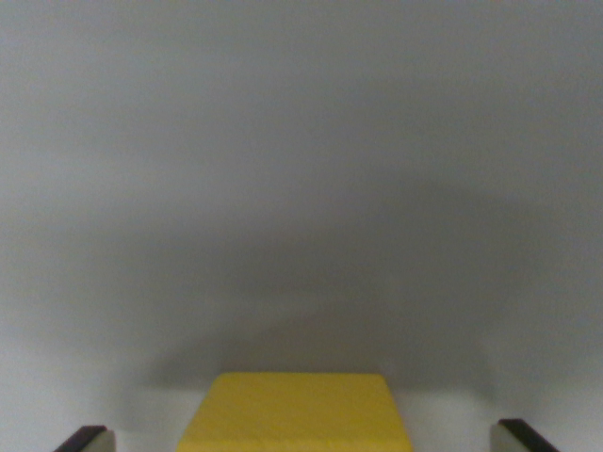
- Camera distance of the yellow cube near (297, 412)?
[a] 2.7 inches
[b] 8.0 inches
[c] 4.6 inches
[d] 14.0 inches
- [c] 4.6 inches
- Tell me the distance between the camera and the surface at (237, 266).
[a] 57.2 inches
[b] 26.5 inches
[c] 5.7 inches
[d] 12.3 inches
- [c] 5.7 inches
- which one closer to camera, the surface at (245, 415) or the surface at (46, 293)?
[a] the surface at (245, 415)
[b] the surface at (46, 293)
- [a] the surface at (245, 415)
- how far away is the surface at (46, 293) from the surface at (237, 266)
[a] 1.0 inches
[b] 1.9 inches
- [b] 1.9 inches
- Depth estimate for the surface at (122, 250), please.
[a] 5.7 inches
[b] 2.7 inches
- [a] 5.7 inches
